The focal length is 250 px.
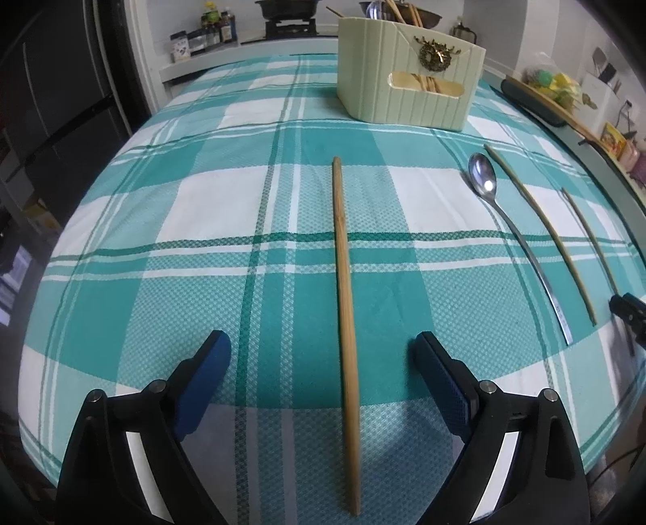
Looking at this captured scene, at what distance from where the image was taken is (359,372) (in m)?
0.105

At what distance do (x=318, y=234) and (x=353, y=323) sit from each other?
0.060 metres

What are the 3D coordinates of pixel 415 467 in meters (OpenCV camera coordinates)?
(0.042, 0.088, 0.078)

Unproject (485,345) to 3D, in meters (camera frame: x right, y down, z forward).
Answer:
(0.088, 0.042, 0.108)

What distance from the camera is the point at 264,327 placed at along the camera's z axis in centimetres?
11.8

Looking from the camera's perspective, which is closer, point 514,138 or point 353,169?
point 353,169

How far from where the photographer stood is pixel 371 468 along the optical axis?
0.080 meters

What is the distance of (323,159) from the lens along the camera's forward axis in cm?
19.6

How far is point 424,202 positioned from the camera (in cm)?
16.7

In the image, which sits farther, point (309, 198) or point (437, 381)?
point (309, 198)

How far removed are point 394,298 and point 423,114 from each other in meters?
0.230

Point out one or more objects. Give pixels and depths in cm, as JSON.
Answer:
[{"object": "teal checked cloth", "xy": [161, 242], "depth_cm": 14.9}, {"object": "metal spoon", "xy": [482, 177], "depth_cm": 16.9}]

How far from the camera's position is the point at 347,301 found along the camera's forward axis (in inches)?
4.89

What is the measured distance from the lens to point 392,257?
0.463 ft

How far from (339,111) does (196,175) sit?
0.596 ft

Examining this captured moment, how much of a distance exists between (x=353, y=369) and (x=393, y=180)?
0.468 ft

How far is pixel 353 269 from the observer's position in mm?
136

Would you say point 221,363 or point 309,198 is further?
point 309,198
